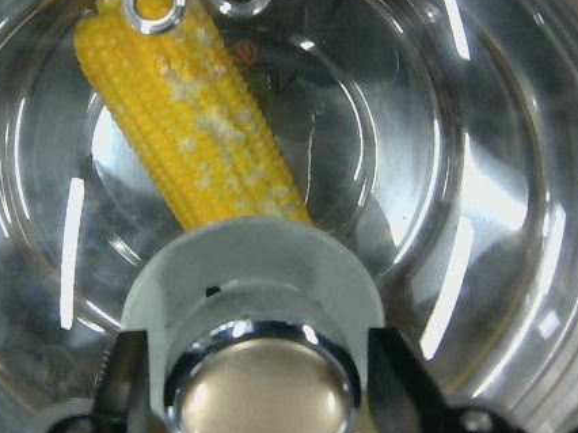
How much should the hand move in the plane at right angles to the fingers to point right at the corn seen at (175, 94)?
Slide 25 millimeters to the left and 67 millimeters up.
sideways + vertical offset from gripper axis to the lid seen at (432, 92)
The offset is 78 millimeters to the right and 66 millimeters up.
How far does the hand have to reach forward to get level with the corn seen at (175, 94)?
Close to 71 millimeters.
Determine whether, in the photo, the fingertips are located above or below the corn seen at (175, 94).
The fingertips appear below the corn seen at (175, 94) in the photo.
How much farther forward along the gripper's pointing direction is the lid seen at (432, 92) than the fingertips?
Roughly 101 millimeters ahead of the tips.
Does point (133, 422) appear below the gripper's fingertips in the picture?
Yes.
